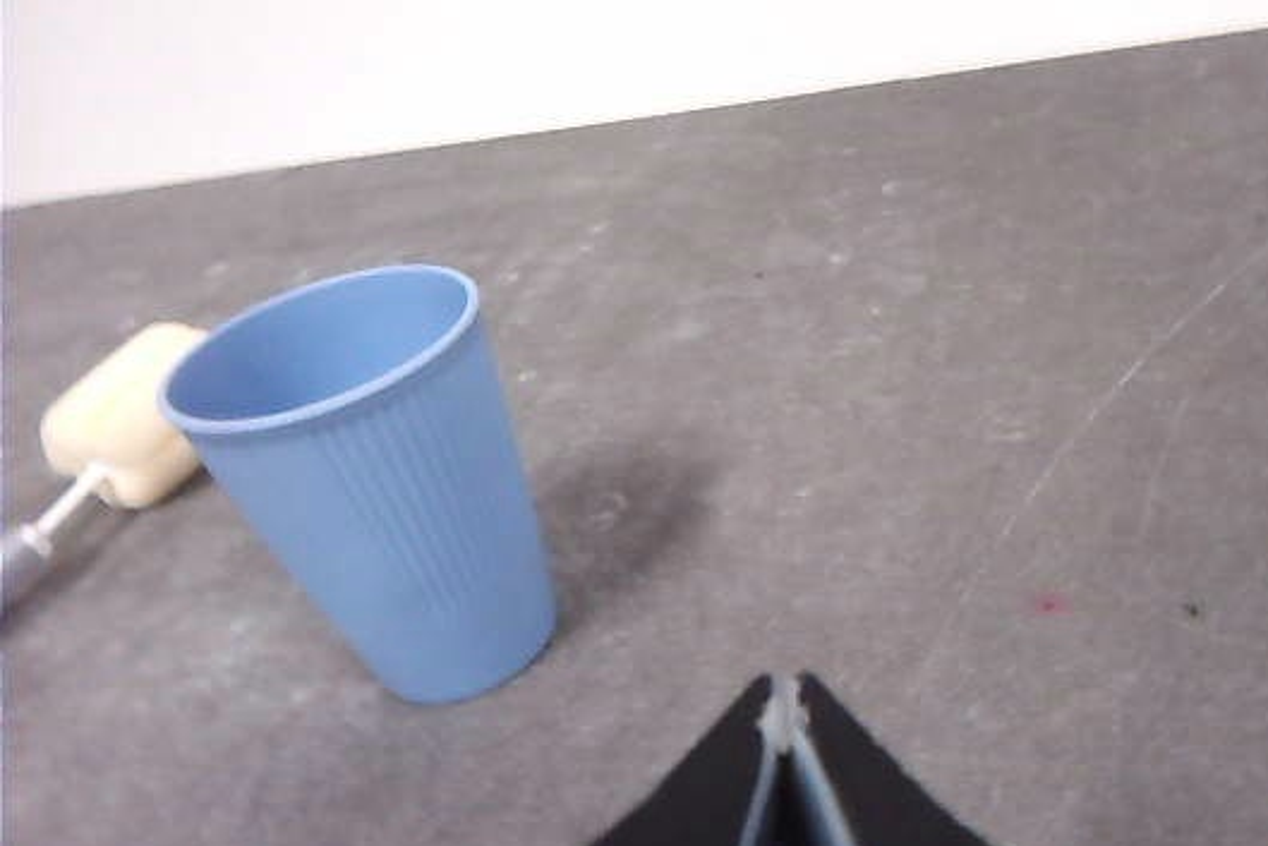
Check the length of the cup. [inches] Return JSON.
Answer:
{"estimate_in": 4.7}
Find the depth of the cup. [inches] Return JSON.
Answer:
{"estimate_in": 9.6}
